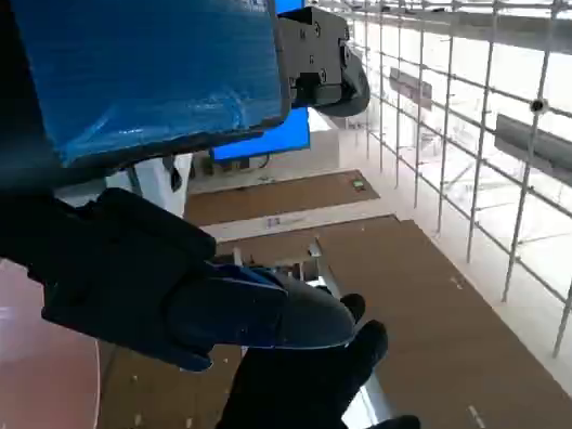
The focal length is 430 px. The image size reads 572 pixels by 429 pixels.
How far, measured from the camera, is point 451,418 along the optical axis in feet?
7.574

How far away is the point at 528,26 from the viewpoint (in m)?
2.821

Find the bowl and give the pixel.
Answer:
(11, 377)

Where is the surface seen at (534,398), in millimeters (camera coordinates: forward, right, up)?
(2368, 1396, -1031)

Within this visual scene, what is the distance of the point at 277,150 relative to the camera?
153.9 cm

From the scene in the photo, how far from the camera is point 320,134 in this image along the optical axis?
5.615m

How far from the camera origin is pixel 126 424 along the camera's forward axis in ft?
7.882

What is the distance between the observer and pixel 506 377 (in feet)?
8.207

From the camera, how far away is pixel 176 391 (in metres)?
2.563

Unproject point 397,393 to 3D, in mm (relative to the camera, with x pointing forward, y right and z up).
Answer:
(2489, 650, -1049)

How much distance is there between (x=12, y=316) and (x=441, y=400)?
2.564m

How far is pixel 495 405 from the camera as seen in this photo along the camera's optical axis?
7.700ft

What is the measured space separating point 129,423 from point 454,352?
2.001 m
